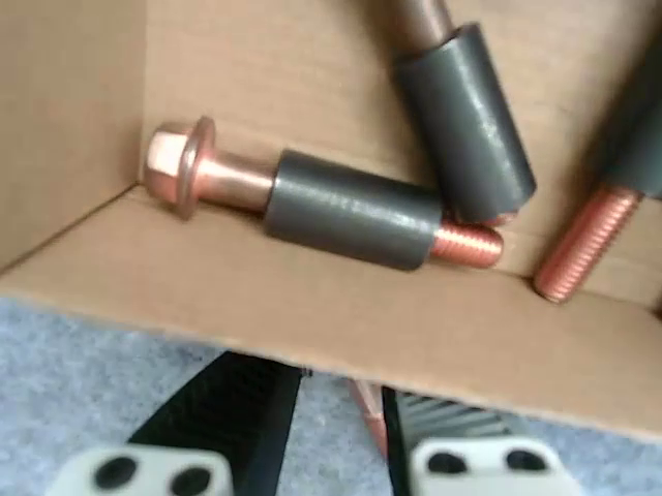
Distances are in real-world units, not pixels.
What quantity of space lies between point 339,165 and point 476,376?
0.159ft

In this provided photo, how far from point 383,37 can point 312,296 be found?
2.09 inches

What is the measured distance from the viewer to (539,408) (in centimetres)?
7.4

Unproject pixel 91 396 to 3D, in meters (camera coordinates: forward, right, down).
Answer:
(0.129, -0.066, 0.041)

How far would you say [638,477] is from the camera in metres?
0.134

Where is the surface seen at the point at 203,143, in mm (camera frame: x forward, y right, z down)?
(89, -24, -20)

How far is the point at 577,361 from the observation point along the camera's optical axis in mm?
89

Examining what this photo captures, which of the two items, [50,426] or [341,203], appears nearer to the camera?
[341,203]

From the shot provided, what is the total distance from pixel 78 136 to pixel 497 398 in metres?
0.079

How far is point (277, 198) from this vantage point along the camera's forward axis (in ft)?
0.297

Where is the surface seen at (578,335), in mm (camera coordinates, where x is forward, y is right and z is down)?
(98, 52, 18)

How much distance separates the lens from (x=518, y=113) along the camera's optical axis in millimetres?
99

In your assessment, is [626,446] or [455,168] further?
[626,446]

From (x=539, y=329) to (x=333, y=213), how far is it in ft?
0.159

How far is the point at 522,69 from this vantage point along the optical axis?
96 mm

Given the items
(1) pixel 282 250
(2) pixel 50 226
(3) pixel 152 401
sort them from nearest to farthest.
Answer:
(2) pixel 50 226 < (1) pixel 282 250 < (3) pixel 152 401

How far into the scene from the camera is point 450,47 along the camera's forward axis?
8.1 cm

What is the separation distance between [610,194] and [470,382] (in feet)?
0.181

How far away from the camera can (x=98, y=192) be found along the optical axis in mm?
87

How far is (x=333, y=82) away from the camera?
3.81 inches

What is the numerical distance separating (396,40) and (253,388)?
0.076 metres

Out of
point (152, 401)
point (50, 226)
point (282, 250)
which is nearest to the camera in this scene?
point (50, 226)
